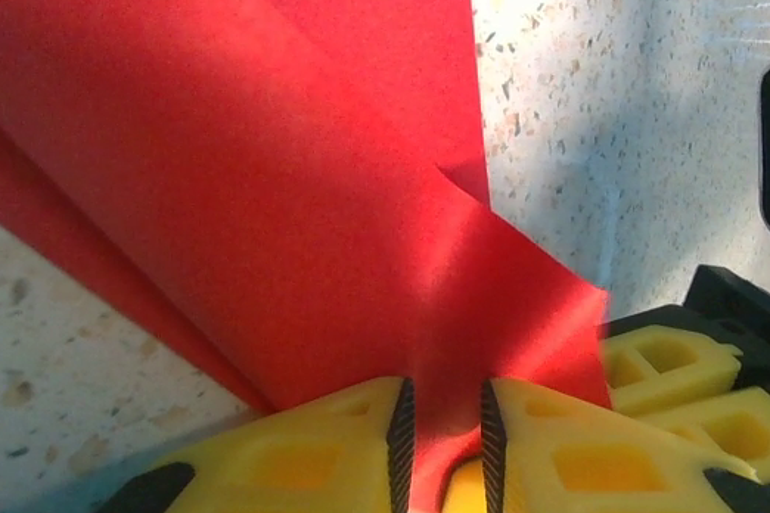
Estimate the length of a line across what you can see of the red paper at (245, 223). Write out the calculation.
Physical size ≈ 3.4 cm
Opposite edges: (171, 301), (367, 98)
Apparent size = √((367 - 171)² + (301 - 98)²) = 282 px
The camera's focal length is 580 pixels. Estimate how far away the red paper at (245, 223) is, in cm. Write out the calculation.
Depth = focal length · physical size / apparent size = 580 · 3.4 / 282 = 7.0 cm
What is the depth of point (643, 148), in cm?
18.3
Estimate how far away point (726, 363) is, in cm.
11.8
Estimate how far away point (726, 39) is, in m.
0.240
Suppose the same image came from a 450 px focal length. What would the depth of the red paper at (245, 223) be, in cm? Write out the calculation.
Depth = focal length · physical size / apparent size = 450 · 3.4 / 282 = 5.4 cm
